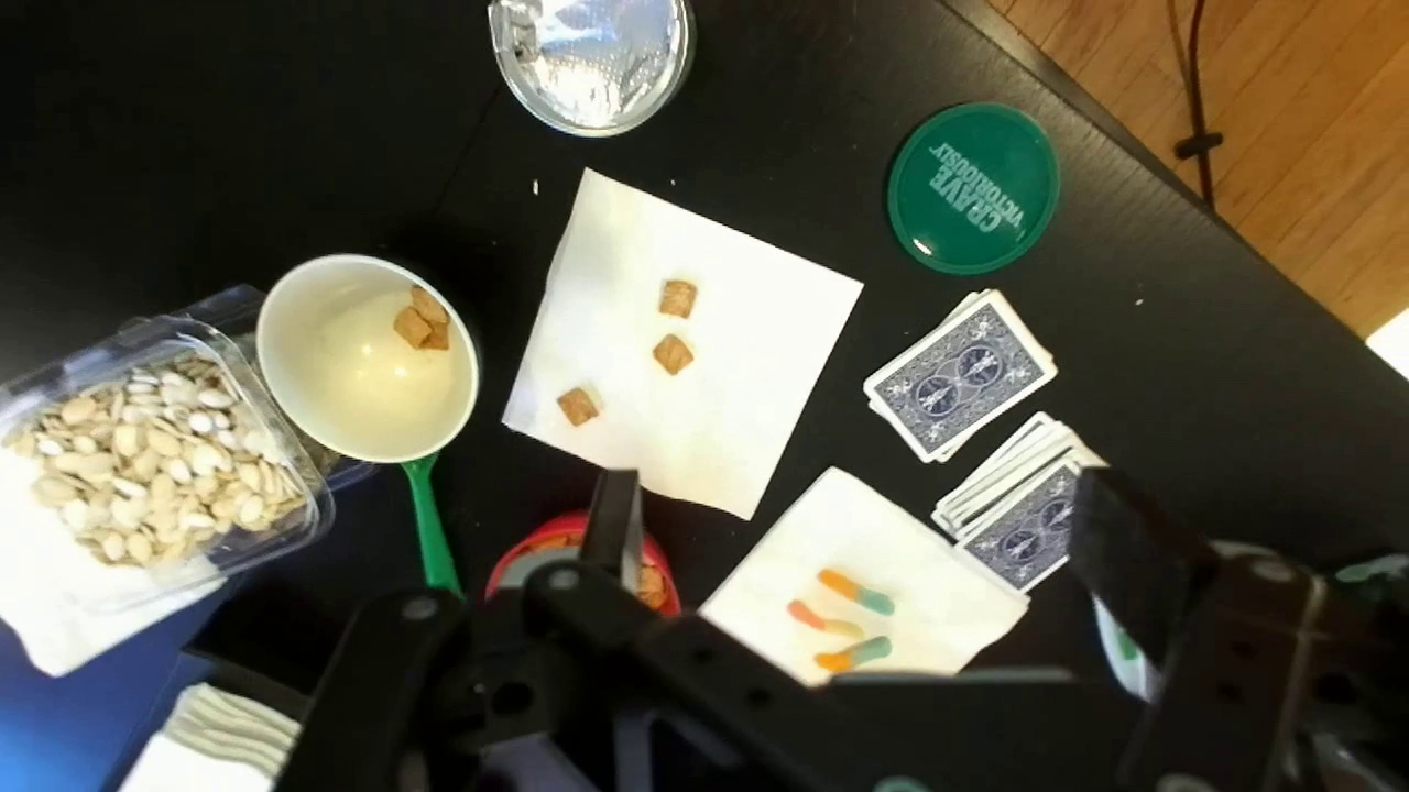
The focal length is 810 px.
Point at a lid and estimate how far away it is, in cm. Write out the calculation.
Position in the image: (973, 189)
Endpoints: (887, 188), (1059, 188)
Apparent span = 1059 - 887 = 172 px
Physical span ~ 8.9 cm
Distance from the camera = focal length * physical span / apparent span = 810 * 8.9 / 172 = 41.9 cm
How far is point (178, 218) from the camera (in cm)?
46.9
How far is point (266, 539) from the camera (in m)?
0.482
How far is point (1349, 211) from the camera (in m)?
1.118
